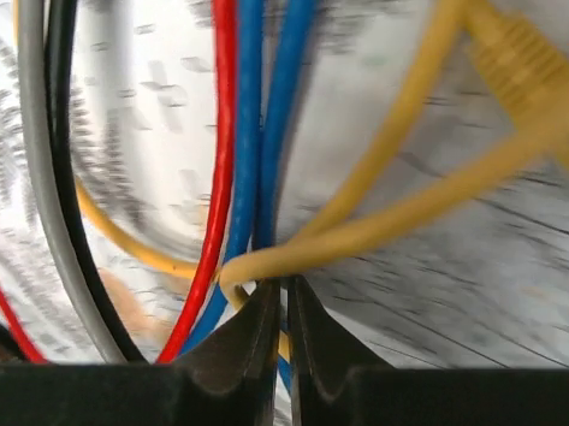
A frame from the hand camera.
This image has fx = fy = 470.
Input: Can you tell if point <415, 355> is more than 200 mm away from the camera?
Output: no
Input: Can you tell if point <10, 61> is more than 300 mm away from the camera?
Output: no
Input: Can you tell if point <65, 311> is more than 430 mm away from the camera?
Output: no
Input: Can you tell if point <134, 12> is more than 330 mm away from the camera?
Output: no
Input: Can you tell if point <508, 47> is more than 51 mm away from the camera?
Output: yes
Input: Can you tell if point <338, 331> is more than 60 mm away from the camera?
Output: yes
